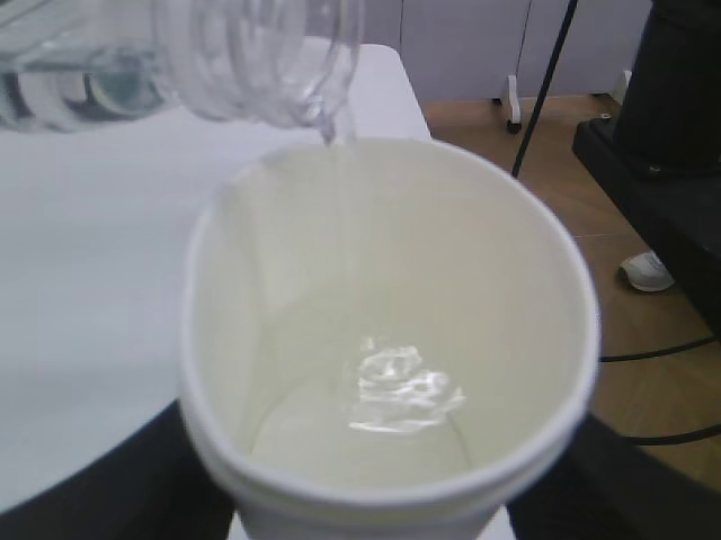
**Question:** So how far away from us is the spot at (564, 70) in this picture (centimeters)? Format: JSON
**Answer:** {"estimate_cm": 211.0}

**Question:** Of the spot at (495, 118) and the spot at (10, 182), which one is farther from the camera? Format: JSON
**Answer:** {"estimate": "spot at (495, 118)"}

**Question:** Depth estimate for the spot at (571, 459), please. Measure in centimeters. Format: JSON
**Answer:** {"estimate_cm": 8.1}

